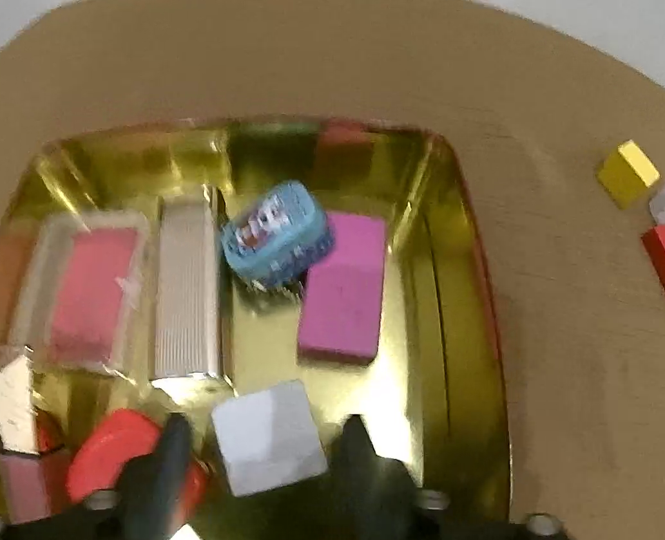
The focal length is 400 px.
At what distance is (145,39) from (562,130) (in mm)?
308

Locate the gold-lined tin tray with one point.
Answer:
(474, 336)

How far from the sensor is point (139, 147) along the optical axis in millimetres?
148

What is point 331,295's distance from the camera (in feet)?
0.475

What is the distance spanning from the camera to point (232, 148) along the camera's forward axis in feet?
0.511

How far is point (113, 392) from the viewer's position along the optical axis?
13.1 centimetres

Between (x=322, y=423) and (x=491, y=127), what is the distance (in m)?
0.192

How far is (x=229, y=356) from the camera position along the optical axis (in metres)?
0.139

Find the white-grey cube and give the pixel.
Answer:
(268, 443)

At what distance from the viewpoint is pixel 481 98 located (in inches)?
9.09

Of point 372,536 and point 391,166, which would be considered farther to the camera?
point 391,166

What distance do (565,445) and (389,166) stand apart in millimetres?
141

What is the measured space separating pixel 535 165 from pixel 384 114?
0.093m

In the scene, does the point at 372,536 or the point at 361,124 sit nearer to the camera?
the point at 372,536

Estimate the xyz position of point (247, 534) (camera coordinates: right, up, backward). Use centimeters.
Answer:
(-2.7, -9.4, -11.8)

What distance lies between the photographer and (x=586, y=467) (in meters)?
0.136

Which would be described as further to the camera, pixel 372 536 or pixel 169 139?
pixel 169 139

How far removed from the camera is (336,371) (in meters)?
0.148

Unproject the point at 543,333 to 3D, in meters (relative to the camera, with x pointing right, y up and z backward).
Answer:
(0.097, -0.025, -0.162)
